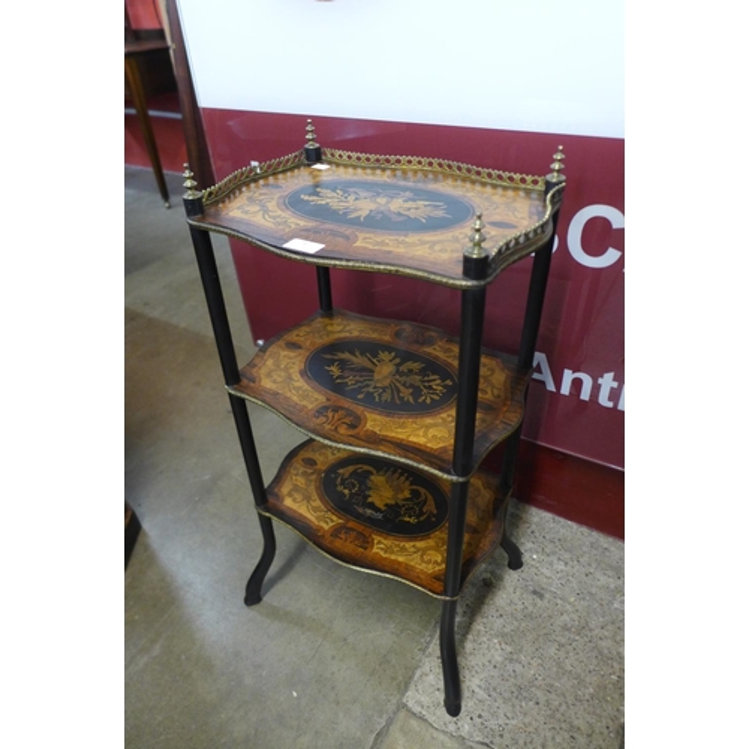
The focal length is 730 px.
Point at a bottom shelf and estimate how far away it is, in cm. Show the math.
Position in the image: (382, 513)
Opposite edges: (268, 486), (496, 543)
Span in the image = sqrt((496 - 268)^2 + (543 - 486)^2) = 235 px
True span ≈ 35.1 cm
Depth = focal length * true span / span in the image = 730 * 35.1 / 235 = 109.0 cm
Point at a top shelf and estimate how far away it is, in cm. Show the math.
Position in the image: (384, 211)
Opposite edges: (189, 217), (552, 220)
Span in the image = sqrt((552 - 189)^2 + (220 - 217)^2) = 363 px
True span ≈ 43.3 cm
Depth = focal length * true span / span in the image = 730 * 43.3 / 363 = 87.1 cm
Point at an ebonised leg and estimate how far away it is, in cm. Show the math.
Position in the image: (450, 658)
Opposite edges: (447, 601), (453, 716)
Span in the image = sqrt((453 - 447)^2 + (716 - 601)^2) = 115 px
True span ≈ 15.8 cm
Depth = focal length * true span / span in the image = 730 * 15.8 / 115 = 100.3 cm
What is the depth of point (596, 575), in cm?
118.3
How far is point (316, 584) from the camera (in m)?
1.21
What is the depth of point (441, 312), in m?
1.20
